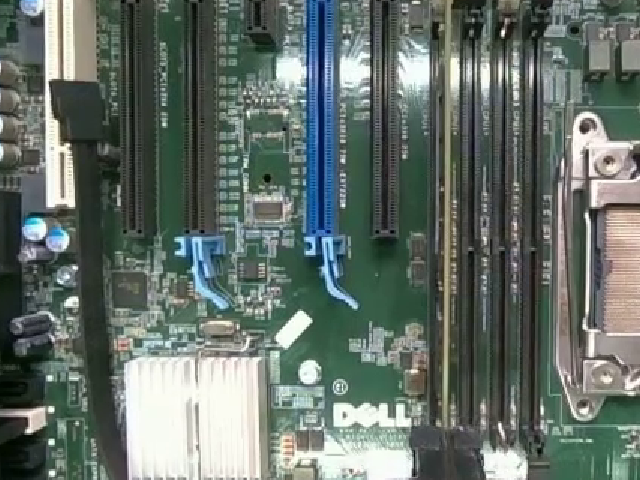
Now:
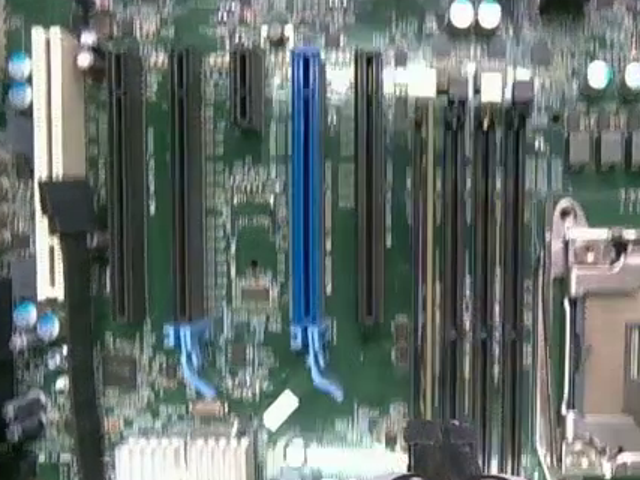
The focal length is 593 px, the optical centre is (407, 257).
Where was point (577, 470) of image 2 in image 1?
[599, 389]
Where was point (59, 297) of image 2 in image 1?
[69, 205]
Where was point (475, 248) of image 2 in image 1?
[493, 160]
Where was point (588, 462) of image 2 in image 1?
[610, 381]
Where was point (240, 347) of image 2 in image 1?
[252, 263]
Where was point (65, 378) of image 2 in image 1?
[74, 296]
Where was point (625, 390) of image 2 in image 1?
out of view
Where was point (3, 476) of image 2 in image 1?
[11, 394]
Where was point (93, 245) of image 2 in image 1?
[104, 153]
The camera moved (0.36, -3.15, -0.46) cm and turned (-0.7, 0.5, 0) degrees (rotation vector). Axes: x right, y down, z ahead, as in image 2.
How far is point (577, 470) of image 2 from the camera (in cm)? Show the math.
In image 1: (599, 389)
Lens distortion: small
With the camera's turn undone = (599, 389) rotated by (0.7, -0.5, 0) degrees = (593, 381)
Parallax in y = 381 - 470 = -89 px
Pixels from centre = 381 - 257 = 124 px
Depth = (focal length * move down - pixels from centre * move ahead) / parallax = (593 * (-3.15) - 124 * (-0.46)) / (-89) = (-1867.95 - (-57.04)) / (-89) = -1810.91 / (-89) = 20.3 cm
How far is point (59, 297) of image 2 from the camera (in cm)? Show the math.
In image 1: (69, 205)
Lens distortion: small
With the camera's turn undone = (69, 205) rotated by (0.7, -0.5, 0) degrees = (62, 197)
Parallax in y = 197 - 297 = -100 px
Pixels from centre = 197 - 257 = -60 px
Depth = (focal length * move down - pixels from centre * move ahead) / parallax = (593 * (-3.15) - (-60) * (-0.46)) / (-100) = (-1867.95 - 27.6) / (-100) = -1895.55 / (-100) = 19.0 cm
